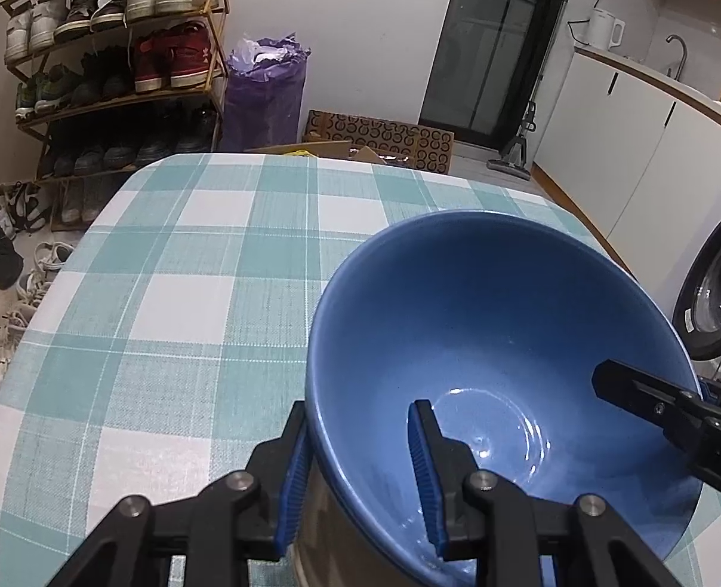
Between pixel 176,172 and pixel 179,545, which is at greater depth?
Pixel 176,172.
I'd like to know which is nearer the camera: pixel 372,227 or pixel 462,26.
Pixel 372,227.
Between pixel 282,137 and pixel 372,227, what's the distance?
67.4 cm.
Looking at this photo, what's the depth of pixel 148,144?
84.9 cm.
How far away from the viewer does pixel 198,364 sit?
23.1 cm.
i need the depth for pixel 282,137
91.5 cm.
